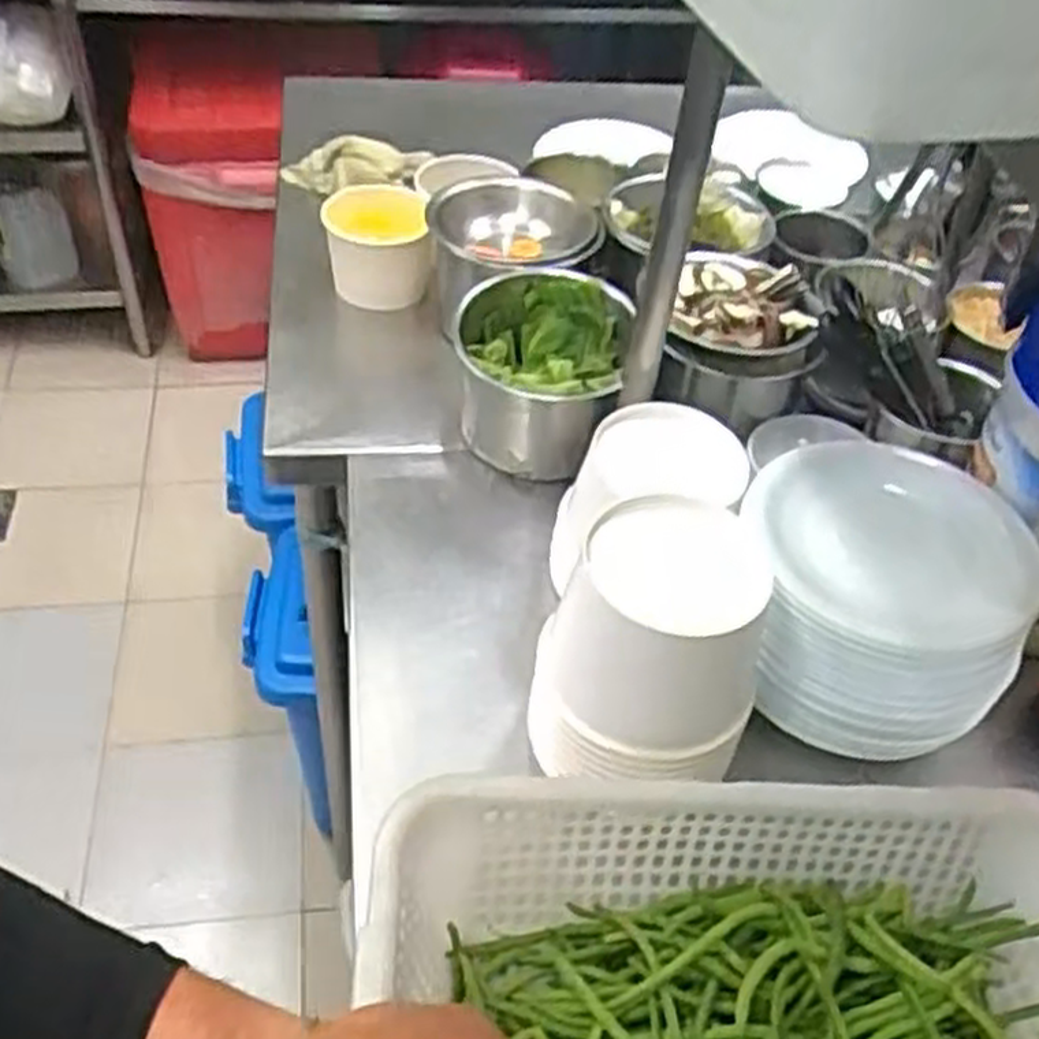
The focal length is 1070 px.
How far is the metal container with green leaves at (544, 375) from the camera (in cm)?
90.5
